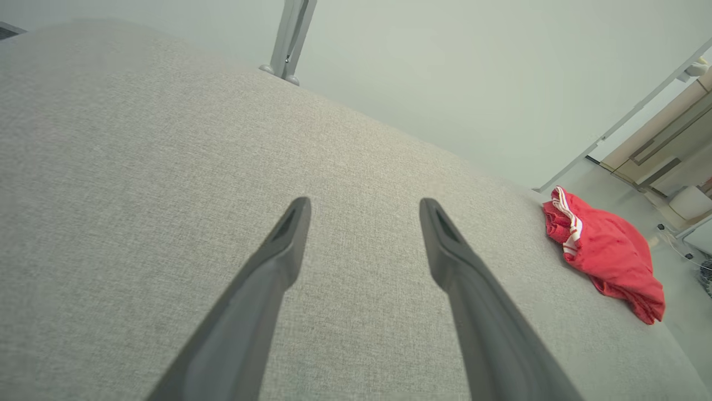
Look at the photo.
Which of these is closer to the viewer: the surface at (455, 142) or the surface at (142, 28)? The surface at (142, 28)
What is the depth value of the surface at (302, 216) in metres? 0.092 m
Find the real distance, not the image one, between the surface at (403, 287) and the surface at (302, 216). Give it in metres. 0.173 m
